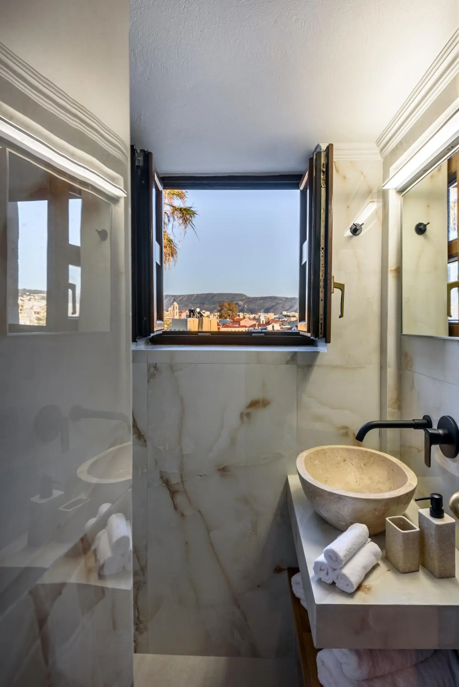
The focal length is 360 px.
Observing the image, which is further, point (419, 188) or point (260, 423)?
point (260, 423)

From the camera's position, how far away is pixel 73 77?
394 mm

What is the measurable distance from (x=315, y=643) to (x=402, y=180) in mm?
1666

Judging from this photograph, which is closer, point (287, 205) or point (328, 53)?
point (328, 53)

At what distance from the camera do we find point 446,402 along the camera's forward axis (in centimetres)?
130

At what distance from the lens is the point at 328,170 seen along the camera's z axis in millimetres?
1462

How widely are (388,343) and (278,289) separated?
646mm

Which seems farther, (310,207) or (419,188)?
(310,207)

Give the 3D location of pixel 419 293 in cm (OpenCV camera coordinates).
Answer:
(77, -20, 147)

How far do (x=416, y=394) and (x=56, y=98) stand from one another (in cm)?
158

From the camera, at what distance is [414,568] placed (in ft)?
3.65

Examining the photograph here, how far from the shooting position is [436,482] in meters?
1.33

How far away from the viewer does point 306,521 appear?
1.41 meters

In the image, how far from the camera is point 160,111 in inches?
57.9

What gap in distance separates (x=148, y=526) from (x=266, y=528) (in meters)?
0.58

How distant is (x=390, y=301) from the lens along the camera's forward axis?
1.68 m

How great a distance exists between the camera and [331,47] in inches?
44.8

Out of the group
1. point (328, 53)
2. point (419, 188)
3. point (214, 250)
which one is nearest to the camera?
point (328, 53)

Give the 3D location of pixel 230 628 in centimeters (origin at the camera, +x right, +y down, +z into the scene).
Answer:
(0, 138, 176)

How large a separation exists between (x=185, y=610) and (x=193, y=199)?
2.13 meters

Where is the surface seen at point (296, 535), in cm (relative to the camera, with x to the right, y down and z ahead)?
(27, 76, 145)

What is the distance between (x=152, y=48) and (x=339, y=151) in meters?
0.97

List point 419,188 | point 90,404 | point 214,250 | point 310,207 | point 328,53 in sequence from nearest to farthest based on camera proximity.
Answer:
point 90,404
point 328,53
point 419,188
point 310,207
point 214,250
